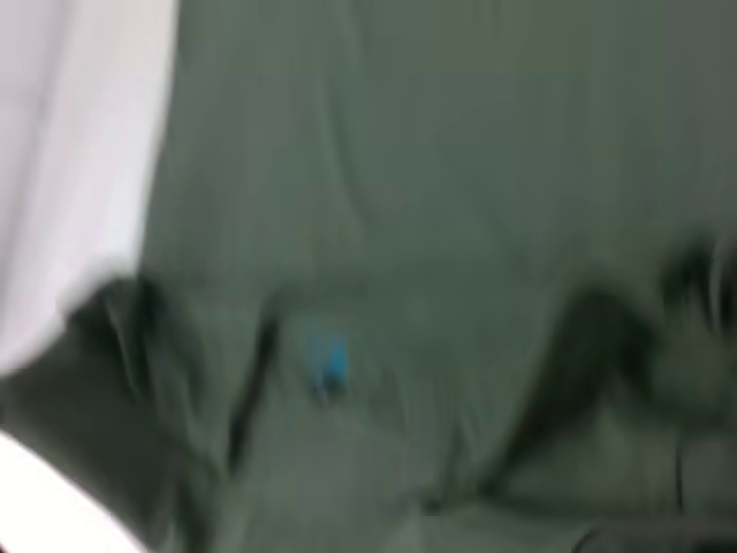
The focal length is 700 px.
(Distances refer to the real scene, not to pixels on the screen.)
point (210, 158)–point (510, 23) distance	271 mm
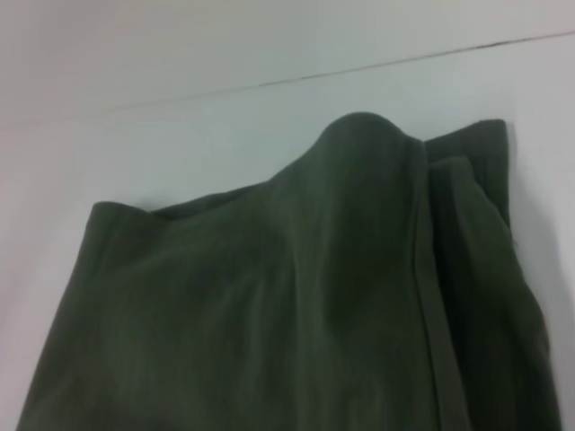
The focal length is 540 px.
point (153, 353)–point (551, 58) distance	258 mm
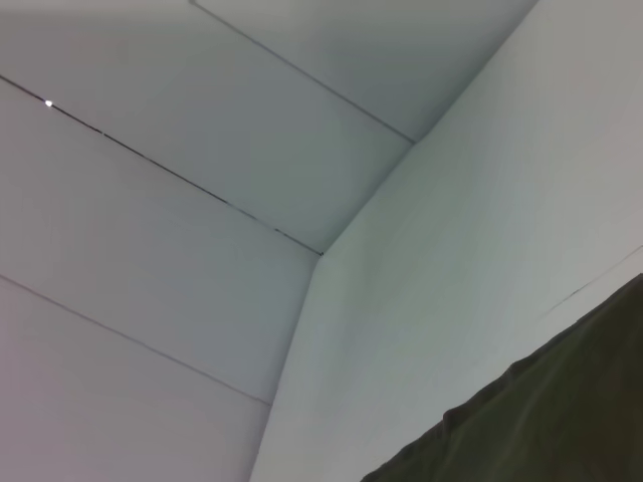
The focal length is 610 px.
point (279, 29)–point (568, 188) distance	626 mm
